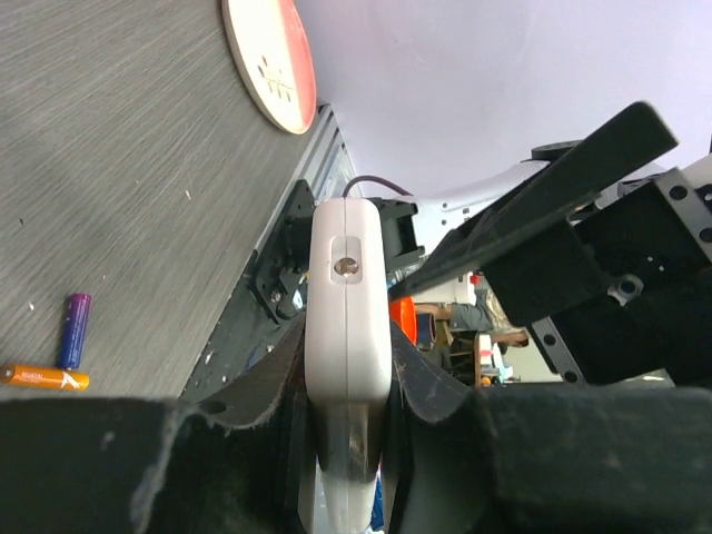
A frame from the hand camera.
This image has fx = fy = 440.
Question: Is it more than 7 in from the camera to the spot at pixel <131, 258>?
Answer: Yes.

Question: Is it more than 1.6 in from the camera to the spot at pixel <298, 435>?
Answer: Yes.

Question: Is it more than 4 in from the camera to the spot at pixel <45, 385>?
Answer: Yes.

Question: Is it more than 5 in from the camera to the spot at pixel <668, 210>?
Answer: Yes.

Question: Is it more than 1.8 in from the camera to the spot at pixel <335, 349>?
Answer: Yes.

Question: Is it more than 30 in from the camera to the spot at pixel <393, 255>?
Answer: No.

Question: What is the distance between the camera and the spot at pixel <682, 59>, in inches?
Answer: About 23.3 in from the camera.

